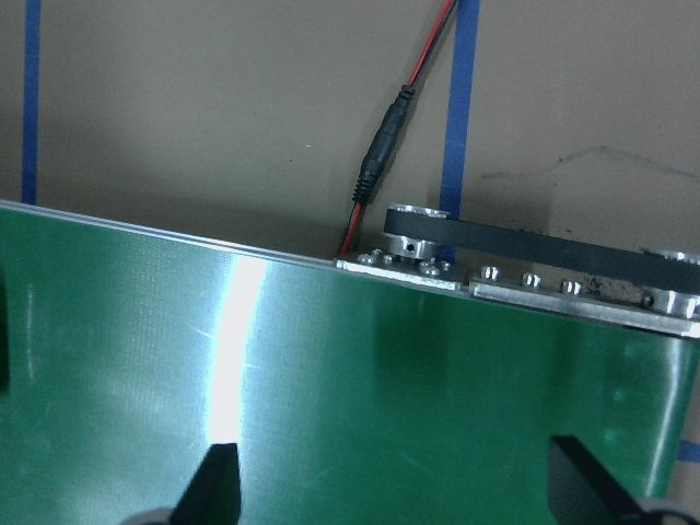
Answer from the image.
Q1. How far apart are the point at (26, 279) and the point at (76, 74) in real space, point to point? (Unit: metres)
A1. Somewhere around 0.129 m.

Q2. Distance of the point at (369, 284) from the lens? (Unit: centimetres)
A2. Somewhere near 18.8 cm.

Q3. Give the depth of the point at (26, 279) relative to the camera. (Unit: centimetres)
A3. Approximately 22.2 cm.

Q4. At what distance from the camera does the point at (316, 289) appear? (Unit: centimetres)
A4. 19.3 cm.

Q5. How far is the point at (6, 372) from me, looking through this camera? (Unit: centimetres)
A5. It's 22.8 cm away.

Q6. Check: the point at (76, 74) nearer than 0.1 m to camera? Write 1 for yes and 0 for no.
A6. 0

